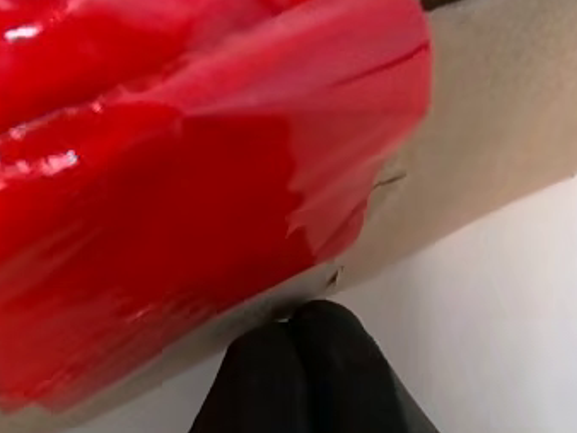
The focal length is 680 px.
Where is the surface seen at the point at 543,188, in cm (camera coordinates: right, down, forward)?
(4.3, -0.5, 11.6)

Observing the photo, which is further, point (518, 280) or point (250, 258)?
point (518, 280)

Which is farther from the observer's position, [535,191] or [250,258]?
[535,191]

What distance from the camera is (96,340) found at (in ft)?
0.195

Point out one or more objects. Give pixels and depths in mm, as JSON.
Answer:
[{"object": "red tape", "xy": [99, 104], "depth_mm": 53}]

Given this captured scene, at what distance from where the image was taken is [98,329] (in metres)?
0.058

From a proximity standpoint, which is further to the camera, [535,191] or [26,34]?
[535,191]

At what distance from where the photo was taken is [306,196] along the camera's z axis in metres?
0.061

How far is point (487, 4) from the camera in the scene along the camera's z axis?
0.062 metres

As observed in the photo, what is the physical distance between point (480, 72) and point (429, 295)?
4.6cm

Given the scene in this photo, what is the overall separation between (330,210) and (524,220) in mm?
61

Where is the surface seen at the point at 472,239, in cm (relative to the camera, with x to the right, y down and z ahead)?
(3.0, 0.4, 11.1)

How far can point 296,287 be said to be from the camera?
8.4 cm

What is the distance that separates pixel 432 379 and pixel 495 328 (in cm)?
1.4

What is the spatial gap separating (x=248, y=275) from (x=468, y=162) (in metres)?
0.033

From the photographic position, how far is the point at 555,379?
0.099m

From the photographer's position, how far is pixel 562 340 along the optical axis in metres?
0.103

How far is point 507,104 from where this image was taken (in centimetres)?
7.5
